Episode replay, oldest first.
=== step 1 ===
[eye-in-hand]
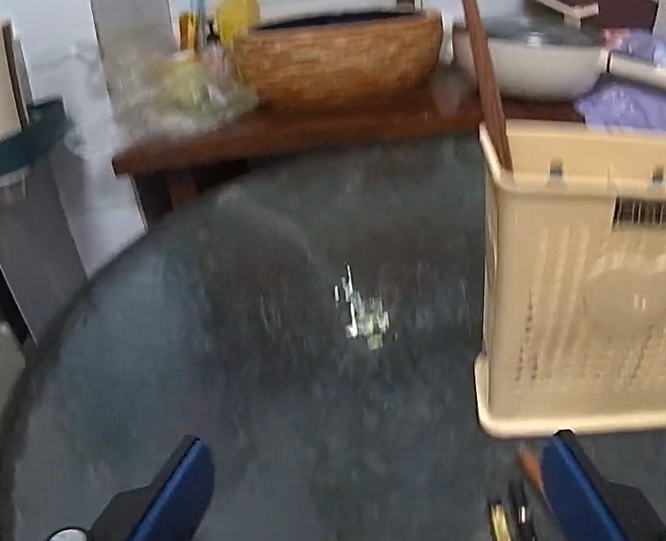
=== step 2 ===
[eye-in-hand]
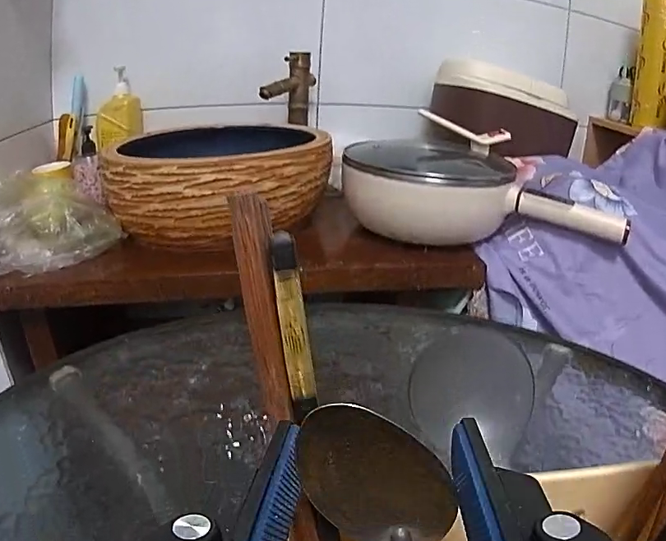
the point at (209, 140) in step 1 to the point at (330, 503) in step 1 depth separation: 0.542 metres
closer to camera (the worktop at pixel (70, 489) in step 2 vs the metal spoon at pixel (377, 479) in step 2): The metal spoon
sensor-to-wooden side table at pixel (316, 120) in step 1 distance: 0.797 metres
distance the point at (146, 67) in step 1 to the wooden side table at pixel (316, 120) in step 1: 0.324 metres
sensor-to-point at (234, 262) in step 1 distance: 0.461 metres
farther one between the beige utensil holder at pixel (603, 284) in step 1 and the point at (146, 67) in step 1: The point at (146, 67) in step 1
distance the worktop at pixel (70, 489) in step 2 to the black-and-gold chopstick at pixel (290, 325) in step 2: 0.306 metres
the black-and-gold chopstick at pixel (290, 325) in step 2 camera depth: 0.126 metres
